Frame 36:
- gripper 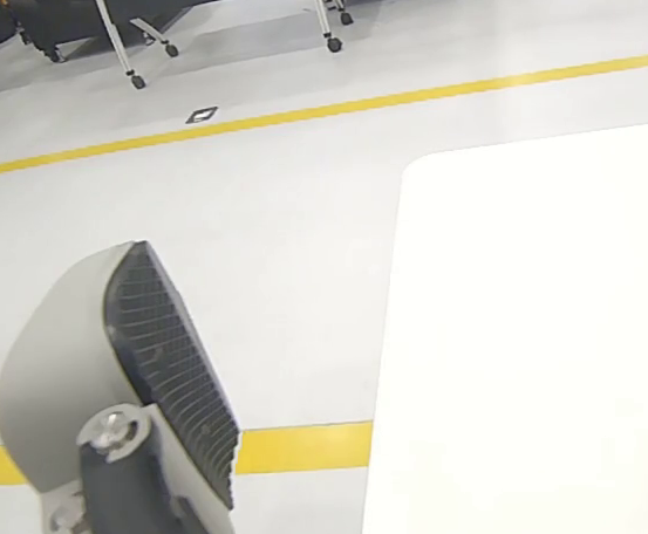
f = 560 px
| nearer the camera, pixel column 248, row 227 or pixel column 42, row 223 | pixel column 248, row 227 |
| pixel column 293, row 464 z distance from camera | 1.2 metres |
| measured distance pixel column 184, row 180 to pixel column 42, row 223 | 0.6 metres |
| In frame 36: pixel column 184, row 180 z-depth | 2.3 metres |
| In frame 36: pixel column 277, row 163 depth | 2.2 metres |
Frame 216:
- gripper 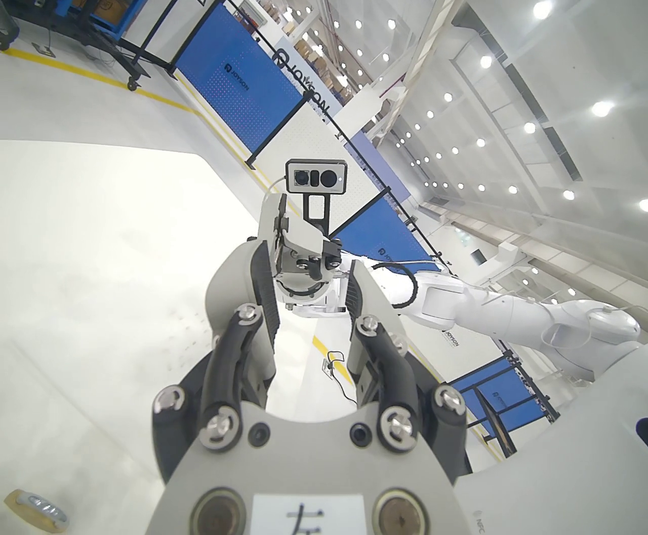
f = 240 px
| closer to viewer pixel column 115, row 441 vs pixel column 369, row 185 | pixel column 115, row 441 |
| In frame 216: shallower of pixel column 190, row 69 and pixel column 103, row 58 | pixel column 103, row 58 |
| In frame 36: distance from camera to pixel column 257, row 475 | 1.3 metres |
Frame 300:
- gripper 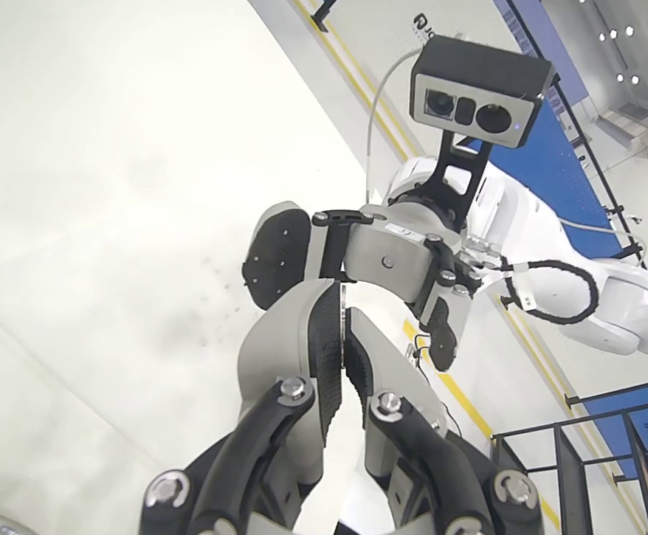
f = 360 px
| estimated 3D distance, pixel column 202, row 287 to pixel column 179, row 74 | 0.3 metres |
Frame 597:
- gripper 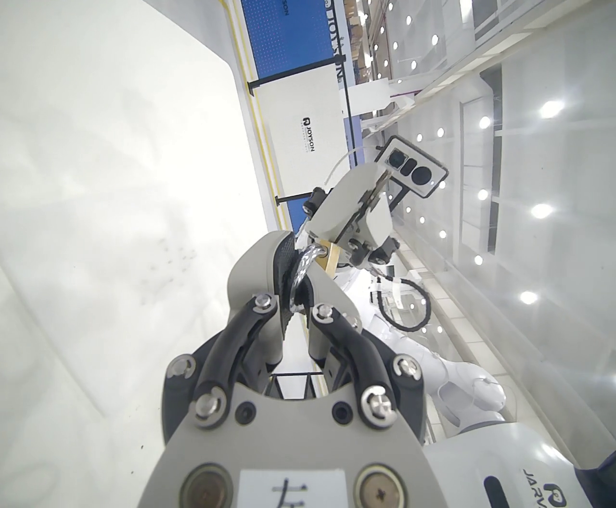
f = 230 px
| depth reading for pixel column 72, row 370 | 0.2 metres |
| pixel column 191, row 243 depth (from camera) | 0.4 metres |
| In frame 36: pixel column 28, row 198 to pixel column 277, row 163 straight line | 1.1 metres |
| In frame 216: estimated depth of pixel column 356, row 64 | 6.2 metres |
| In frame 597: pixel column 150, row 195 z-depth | 0.3 metres |
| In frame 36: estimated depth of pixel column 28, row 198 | 2.6 metres |
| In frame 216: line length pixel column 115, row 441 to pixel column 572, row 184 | 6.4 metres |
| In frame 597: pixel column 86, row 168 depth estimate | 0.2 metres |
